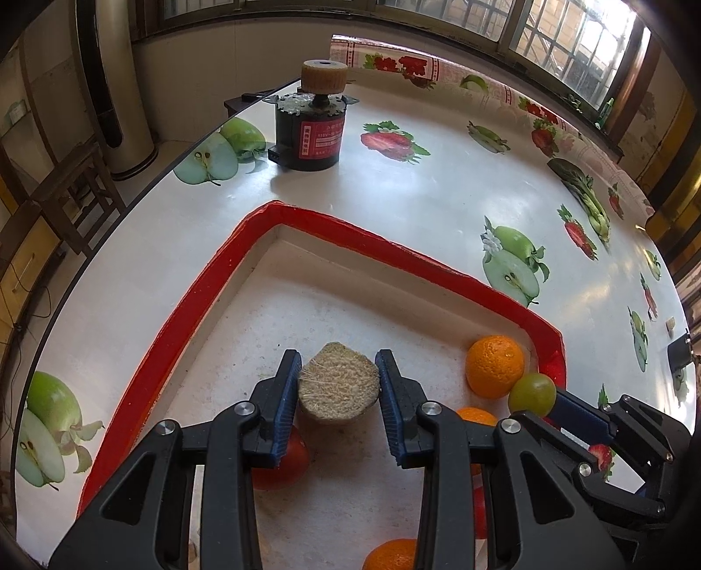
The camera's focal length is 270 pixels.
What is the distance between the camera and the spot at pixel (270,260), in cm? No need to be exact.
about 16 centimetres
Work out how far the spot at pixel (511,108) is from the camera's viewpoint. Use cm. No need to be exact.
about 32 centimetres
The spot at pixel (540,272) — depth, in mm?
about 190 millimetres
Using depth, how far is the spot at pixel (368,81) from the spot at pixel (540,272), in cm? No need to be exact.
about 38 centimetres
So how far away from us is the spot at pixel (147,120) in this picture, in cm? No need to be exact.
about 127 centimetres
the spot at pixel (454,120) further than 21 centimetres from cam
yes
